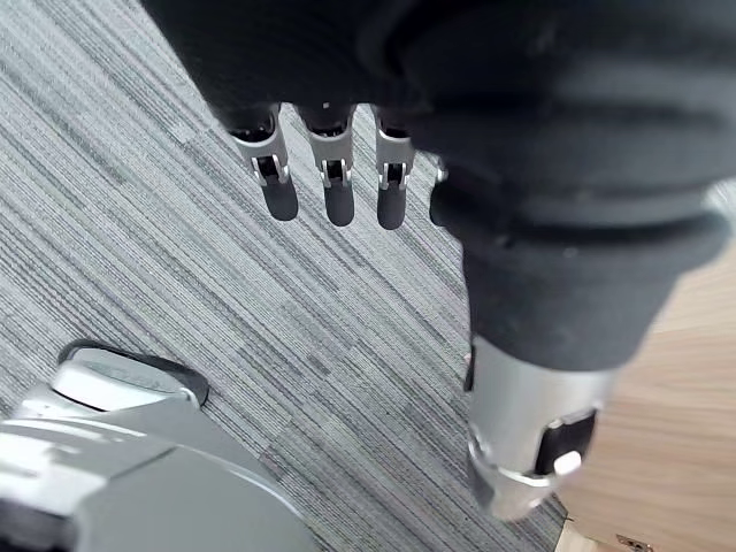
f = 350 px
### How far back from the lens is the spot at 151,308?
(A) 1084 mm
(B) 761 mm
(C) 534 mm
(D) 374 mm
C

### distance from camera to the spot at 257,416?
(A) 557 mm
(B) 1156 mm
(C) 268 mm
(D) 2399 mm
A

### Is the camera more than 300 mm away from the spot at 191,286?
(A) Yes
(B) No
A

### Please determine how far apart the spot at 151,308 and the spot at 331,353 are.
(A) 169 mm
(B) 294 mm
B

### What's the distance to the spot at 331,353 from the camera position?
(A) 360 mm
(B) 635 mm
B

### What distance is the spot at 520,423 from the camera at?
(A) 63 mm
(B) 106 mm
A

